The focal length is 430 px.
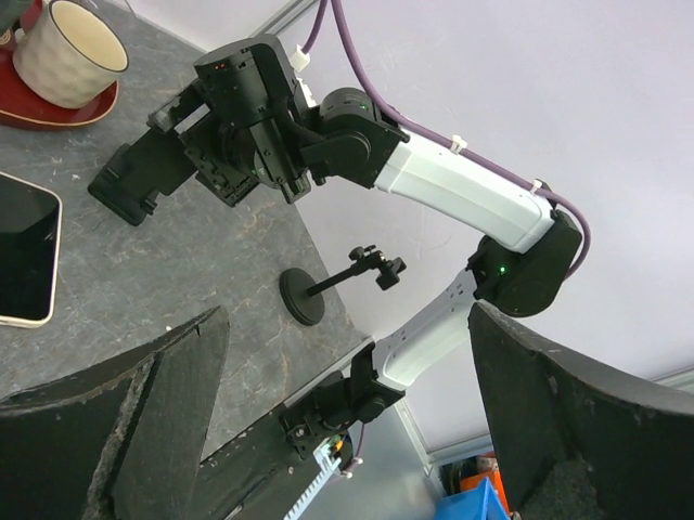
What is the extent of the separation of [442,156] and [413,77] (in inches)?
22.39

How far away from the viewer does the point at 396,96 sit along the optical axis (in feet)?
2.899

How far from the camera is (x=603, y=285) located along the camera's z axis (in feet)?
2.543

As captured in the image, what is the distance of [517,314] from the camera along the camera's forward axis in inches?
18.62

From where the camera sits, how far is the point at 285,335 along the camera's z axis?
690 mm

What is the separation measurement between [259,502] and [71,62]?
534mm

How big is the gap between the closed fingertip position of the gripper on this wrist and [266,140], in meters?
0.251

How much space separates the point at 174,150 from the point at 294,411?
1.241ft

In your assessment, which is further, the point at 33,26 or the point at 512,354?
the point at 33,26

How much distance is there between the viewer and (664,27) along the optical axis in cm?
69.9

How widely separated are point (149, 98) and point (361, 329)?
614 mm

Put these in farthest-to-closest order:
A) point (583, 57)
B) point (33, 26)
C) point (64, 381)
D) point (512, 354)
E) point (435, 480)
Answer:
point (435, 480) > point (583, 57) > point (33, 26) > point (512, 354) > point (64, 381)

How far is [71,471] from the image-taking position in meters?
0.066

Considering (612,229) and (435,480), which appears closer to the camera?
(612,229)

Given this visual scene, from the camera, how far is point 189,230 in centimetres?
60.7

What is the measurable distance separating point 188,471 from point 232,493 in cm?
41.6

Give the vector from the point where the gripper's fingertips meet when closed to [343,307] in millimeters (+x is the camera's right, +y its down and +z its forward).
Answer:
(-19, 78, 763)

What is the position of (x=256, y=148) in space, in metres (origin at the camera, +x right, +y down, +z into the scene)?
(-0.082, -0.096, 0.359)

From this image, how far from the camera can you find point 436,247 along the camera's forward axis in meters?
0.884

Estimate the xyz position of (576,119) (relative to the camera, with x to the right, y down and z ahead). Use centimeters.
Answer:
(40.4, -25.8, 76.3)

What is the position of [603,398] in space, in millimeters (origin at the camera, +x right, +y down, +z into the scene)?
(41, 23, 70)

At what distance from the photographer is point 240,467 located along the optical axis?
1.609 feet

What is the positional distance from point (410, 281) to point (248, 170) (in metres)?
0.587

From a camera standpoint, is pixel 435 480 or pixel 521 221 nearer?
pixel 521 221

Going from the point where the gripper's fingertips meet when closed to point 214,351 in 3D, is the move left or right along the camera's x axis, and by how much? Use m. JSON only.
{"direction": "left", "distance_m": 0.042}

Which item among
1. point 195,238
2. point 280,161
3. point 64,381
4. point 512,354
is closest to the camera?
point 64,381

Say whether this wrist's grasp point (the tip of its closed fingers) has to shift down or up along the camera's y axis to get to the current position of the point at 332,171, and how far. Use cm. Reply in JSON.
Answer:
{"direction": "up", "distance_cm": 9.5}
